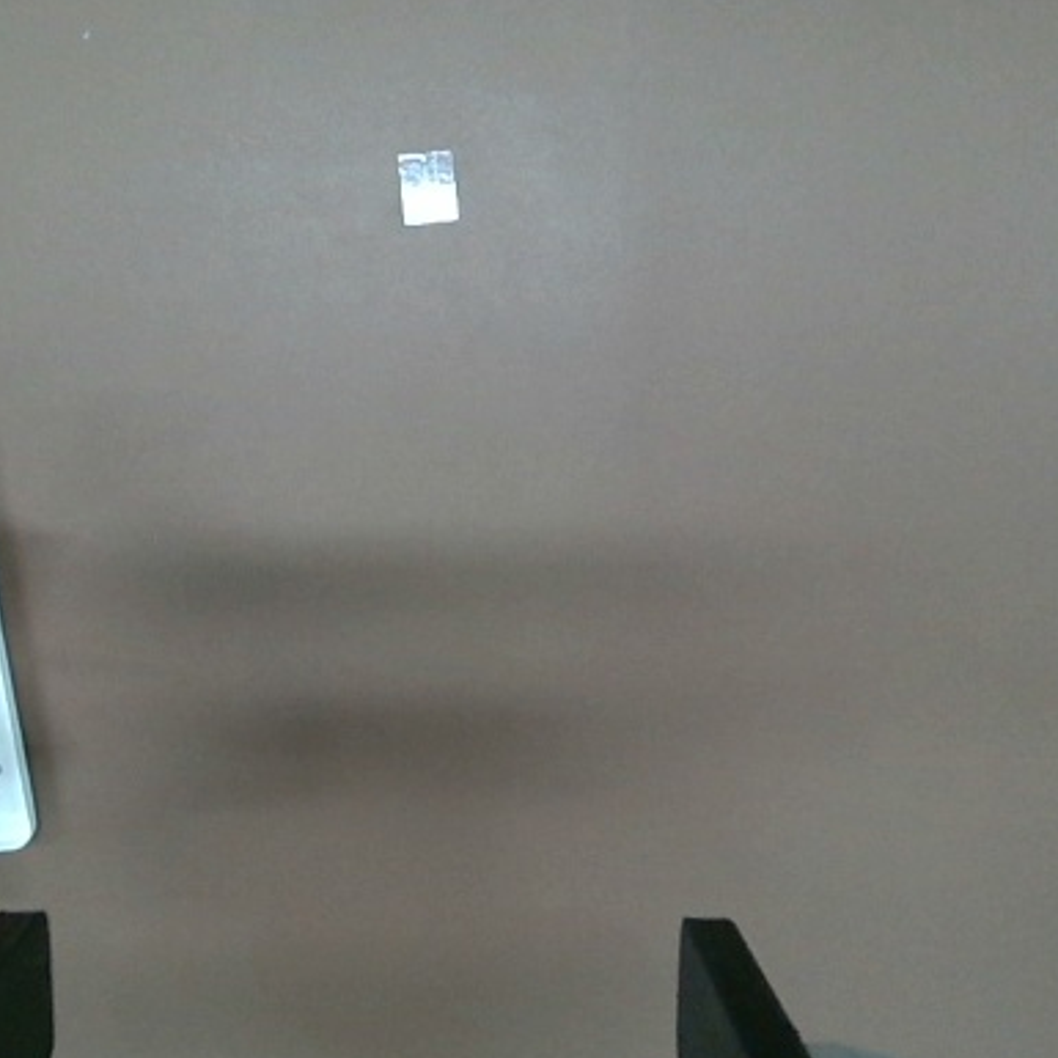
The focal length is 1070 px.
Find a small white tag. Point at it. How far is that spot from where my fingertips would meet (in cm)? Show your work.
Where the fingertips would meet: pixel (370, 936), depth ≈ 16.4 cm
Small white tag: pixel (430, 190), depth ≈ 47.6 cm
Ahead = object depth - fingertip depth = 47.6 - 16.4 = 31.2 cm
Right of the fingertips ≈ 0.7 cm
Down from the fingertips ≈ -21.6 cm
Total distance = sqrt(ahead^2 + right^2 + down^2) = sqrt(31.2^2 + 0.7^2 + (-21.6)^2) = 38.0 cm
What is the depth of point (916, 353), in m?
0.49
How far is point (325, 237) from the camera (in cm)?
47.9
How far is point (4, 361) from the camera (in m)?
0.49
